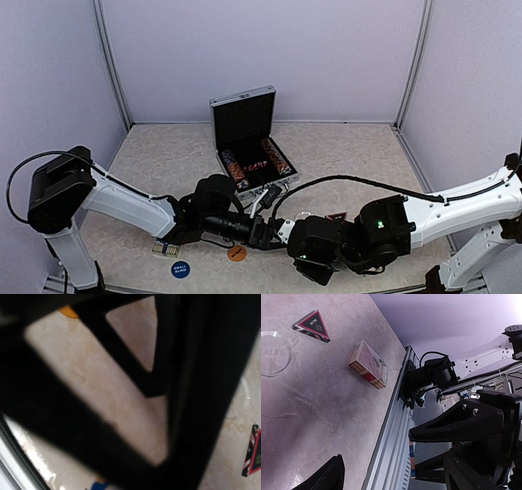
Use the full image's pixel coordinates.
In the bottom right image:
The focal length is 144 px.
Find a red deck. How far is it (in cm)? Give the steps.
Location: (369, 364)
Edge pixels: (354, 350), (386, 383)
Size in the image = sqrt((386 - 354)^2 + (383 - 350)^2) = 46 px
True size: about 9.5 cm
Distance from the camera = focal length * true size / size in the image = 144 * 9.5 / 46 = 29.7 cm
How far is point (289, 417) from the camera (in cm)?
13.8
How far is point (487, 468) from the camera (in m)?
0.104
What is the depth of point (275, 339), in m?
0.136
